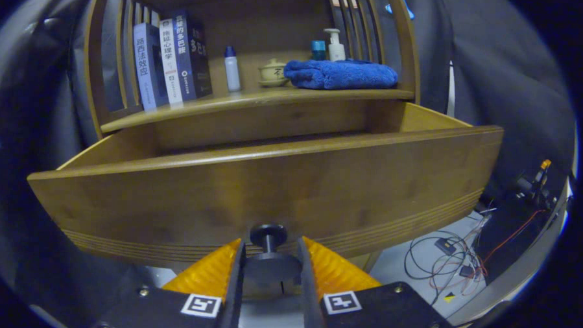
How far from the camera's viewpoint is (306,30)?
0.522m

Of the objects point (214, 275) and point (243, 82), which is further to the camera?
point (243, 82)

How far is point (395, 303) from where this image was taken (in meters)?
0.058

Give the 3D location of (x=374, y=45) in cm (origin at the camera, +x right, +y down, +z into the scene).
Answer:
(19.4, -30.0, 37.9)

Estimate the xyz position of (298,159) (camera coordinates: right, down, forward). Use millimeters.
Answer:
(4, -3, 129)

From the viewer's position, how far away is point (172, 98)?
1.331 ft

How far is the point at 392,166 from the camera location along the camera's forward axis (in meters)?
0.143

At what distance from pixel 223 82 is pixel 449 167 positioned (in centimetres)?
59.3

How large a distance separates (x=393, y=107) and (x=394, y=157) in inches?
10.30

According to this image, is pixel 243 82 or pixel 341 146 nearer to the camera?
pixel 341 146

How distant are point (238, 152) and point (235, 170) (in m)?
0.013

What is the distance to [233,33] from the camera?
0.487 metres

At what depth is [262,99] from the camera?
0.894ft

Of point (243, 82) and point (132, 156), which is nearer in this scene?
point (132, 156)

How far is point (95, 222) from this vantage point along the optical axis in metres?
0.132

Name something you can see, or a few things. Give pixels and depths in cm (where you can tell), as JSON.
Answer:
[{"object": "dark round knob", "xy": [268, 236], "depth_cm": 14.6}, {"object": "wooden cabinet", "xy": [254, 108]}, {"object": "little pale bowl", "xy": [273, 73], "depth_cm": 46.3}, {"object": "small white bottle", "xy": [232, 69], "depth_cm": 45.6}, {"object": "blue-capped container", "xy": [318, 50], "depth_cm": 48.7}, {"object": "folded blue towel", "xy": [342, 74], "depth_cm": 29.6}]

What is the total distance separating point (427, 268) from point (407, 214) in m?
0.886

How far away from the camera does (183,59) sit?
0.366 m
